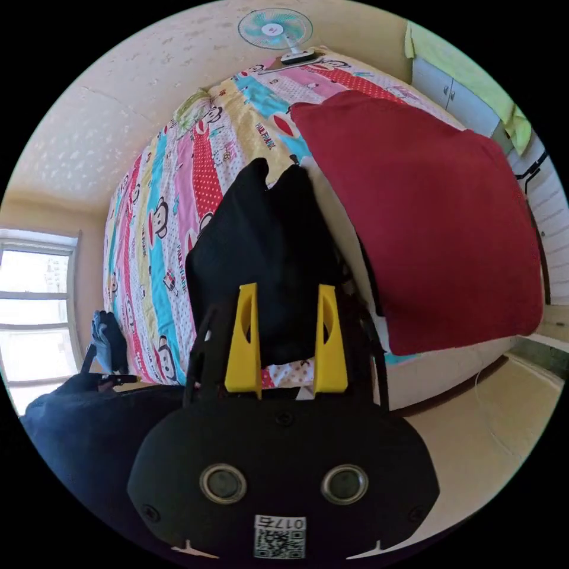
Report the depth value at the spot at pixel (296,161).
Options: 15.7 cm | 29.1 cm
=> 29.1 cm
